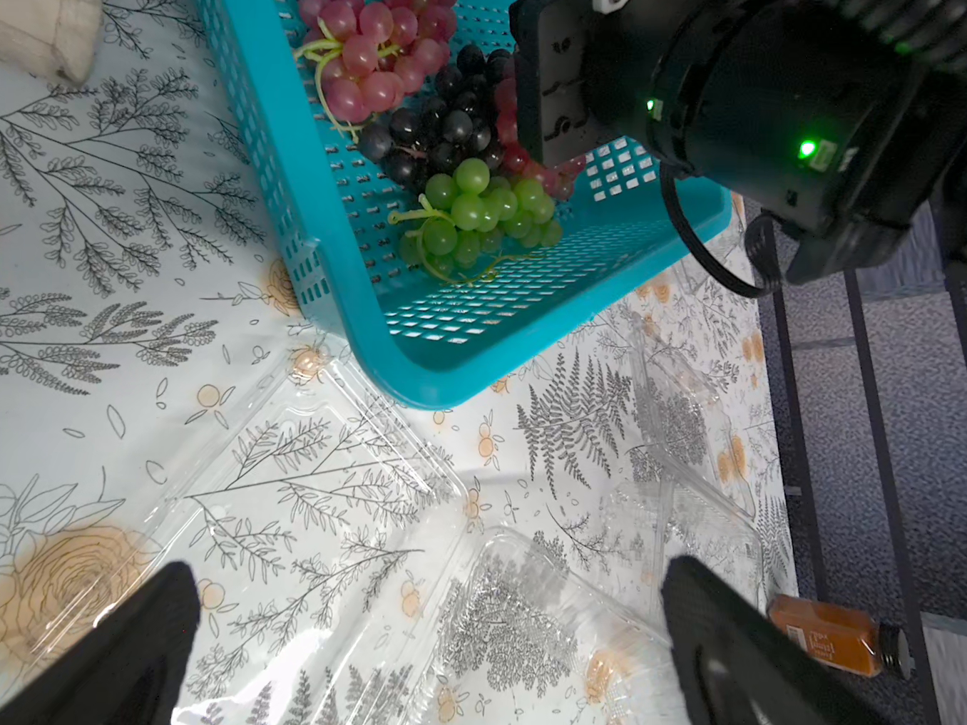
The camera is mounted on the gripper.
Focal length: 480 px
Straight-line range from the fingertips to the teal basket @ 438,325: five inches.
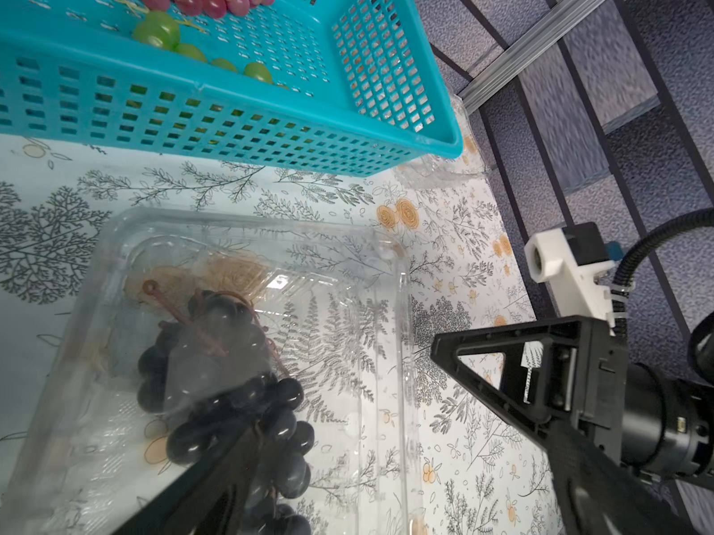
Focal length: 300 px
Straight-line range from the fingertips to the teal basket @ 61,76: seven inches.
